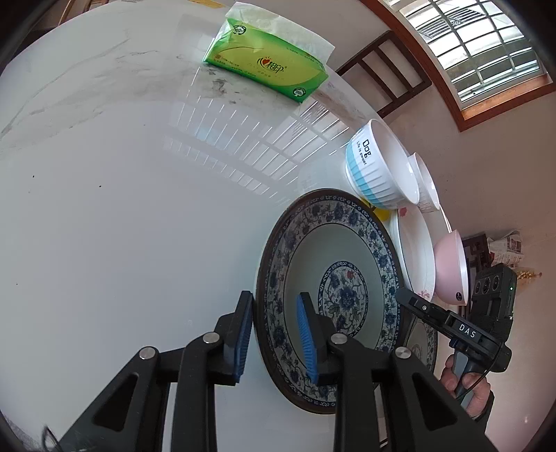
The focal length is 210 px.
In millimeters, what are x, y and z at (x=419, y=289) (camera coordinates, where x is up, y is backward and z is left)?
(-80, -283, -238)

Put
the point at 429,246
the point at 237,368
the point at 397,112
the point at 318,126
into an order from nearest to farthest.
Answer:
the point at 237,368
the point at 318,126
the point at 429,246
the point at 397,112

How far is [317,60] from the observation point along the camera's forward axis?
0.582 feet

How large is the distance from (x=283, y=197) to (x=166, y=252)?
0.10 meters

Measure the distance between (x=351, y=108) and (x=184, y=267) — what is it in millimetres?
410

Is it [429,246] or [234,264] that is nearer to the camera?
[234,264]

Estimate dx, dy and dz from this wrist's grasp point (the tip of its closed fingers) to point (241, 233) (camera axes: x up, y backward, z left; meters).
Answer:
(0.040, -0.017, 0.023)

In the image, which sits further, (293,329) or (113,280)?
(293,329)

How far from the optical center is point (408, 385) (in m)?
0.05

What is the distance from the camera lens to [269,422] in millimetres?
118

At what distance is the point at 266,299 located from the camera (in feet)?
0.41

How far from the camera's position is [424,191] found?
278mm

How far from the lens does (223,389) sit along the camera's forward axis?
11.1 centimetres

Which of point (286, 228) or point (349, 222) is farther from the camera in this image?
point (349, 222)

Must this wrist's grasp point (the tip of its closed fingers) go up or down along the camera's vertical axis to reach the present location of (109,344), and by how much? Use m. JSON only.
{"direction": "down", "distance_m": 0.024}

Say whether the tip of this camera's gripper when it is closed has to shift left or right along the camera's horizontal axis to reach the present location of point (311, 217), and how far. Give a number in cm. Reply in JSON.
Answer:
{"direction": "right", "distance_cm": 3.0}

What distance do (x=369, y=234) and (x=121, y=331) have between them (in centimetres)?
23.4

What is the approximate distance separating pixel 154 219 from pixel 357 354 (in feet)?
0.42

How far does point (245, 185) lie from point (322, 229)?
0.245 ft

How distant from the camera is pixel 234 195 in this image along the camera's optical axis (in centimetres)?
15.1

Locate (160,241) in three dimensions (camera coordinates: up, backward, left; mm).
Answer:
(-1, -115, 68)

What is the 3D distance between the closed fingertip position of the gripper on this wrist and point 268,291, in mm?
5

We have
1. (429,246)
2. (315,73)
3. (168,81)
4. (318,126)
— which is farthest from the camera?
(429,246)

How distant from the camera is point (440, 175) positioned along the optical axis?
111.7 centimetres

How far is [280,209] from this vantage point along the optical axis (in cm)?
17.2

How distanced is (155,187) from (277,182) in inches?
3.91

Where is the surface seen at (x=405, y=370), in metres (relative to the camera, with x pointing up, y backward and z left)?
(-0.045, -0.053, -0.045)
